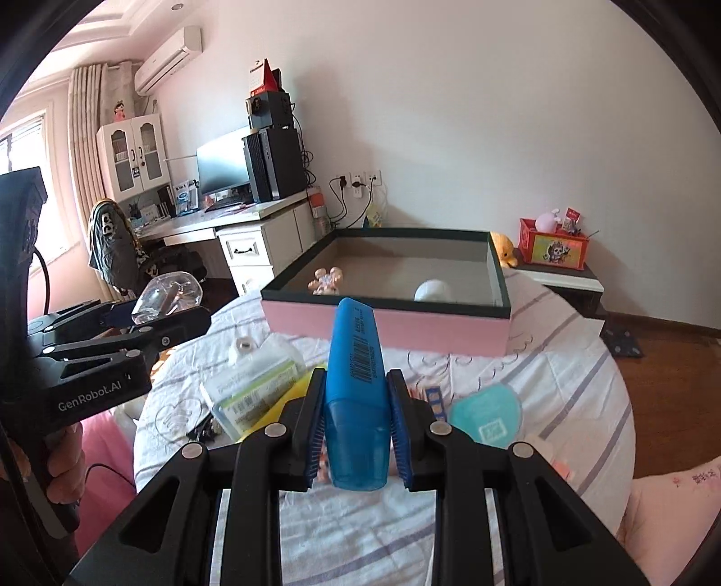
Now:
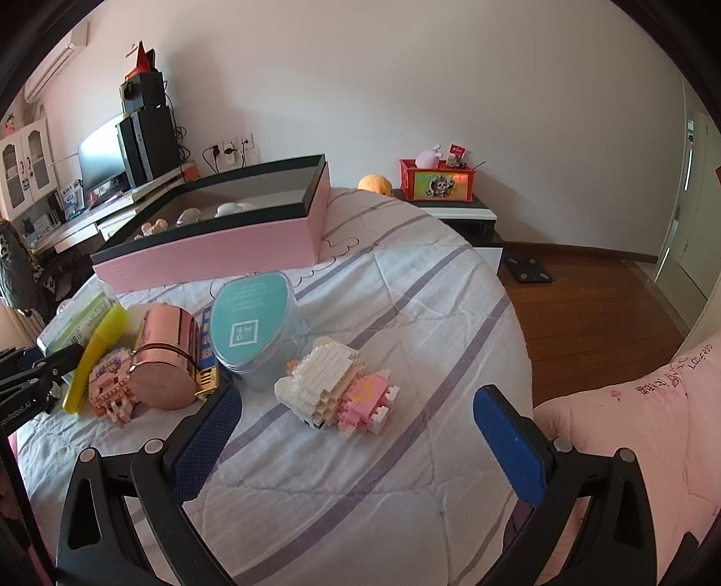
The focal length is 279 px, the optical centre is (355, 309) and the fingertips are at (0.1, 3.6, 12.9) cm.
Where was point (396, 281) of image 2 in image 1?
[565, 385]
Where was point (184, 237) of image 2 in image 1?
[382, 308]
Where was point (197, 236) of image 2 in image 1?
[398, 311]
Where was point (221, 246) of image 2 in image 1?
[422, 325]
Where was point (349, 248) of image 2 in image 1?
[526, 344]
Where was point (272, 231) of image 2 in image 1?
[477, 325]
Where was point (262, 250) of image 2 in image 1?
[463, 337]
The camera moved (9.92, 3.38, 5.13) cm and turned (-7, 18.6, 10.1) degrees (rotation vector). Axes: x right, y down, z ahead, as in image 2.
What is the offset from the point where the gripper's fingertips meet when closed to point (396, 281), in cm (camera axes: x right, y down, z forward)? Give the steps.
Same point in image 1: (565, 385)
Lens distortion: too large to triangulate
Depth by eye ≈ 20.7 cm
Right of the camera = (x - centre x) * depth / focal length = (396 - 355) * 20.7 / 279 = 3.0 cm
Down from the camera = (y - centre y) * depth / focal length = (281 - 309) * 20.7 / 279 = -2.1 cm
Offset = (right, down, depth) - fingertips = (3.0, -2.1, 20.7) - (0.1, 3.6, 12.9) = (2.9, -5.7, 7.8) cm
If I closed now, would that point be between the fingertips? no
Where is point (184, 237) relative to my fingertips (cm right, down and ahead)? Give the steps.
Same point in image 1: (382, 308)
Lens distortion: too large to triangulate
Depth by eye ≈ 21.2 cm
Right of the camera ≈ -15.5 cm
Down from the camera ≈ -6.5 cm
Offset = (right, down, depth) - fingertips = (-15.5, -6.5, 21.2) - (0.1, 3.6, 12.9) = (-15.6, -10.1, 8.3) cm
If I closed now, would that point be between the fingertips? no
